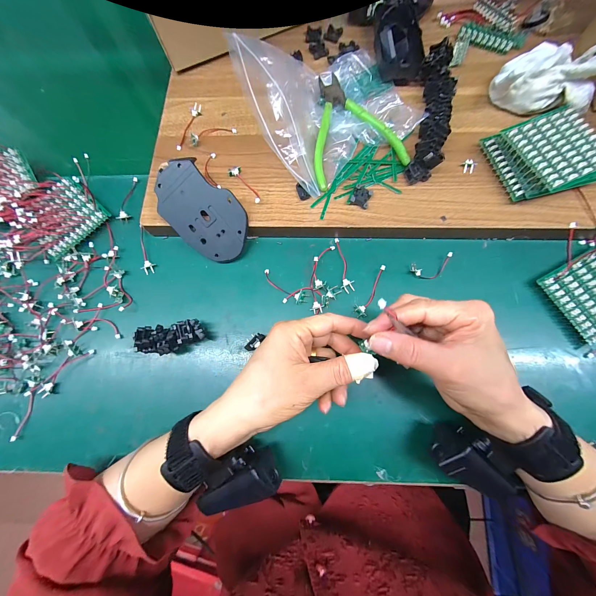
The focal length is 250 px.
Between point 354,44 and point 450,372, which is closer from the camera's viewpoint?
point 450,372

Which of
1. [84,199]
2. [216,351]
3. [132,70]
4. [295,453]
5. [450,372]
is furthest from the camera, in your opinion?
[132,70]

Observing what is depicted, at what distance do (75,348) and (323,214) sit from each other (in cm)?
31.1

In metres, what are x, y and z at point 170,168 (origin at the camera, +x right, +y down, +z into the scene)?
(-0.131, -0.133, 0.261)

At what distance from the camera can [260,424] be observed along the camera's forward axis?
0.176 metres

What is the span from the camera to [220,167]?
11.93 inches

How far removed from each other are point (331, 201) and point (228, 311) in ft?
0.554

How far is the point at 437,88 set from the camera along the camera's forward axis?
28.9 cm

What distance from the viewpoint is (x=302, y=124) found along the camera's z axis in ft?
0.924

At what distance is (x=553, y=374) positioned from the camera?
0.853ft

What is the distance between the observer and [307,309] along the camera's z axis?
11.09 inches

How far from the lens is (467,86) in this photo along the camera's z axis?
1.039 ft

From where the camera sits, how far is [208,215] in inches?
10.89

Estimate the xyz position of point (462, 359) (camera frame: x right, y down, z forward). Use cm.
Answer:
(10.9, 4.1, 16.9)

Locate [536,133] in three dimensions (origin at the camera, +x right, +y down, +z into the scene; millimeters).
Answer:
(241, -166, 258)

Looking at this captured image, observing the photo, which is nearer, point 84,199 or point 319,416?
point 319,416

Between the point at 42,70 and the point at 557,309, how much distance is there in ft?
9.937

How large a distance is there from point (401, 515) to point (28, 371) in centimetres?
45.9

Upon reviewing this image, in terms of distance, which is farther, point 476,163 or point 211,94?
point 211,94

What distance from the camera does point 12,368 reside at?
275mm

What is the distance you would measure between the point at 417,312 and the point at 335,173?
0.192 metres

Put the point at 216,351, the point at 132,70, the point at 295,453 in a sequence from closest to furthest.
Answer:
the point at 295,453 → the point at 216,351 → the point at 132,70

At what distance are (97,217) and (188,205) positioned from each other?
0.130 meters
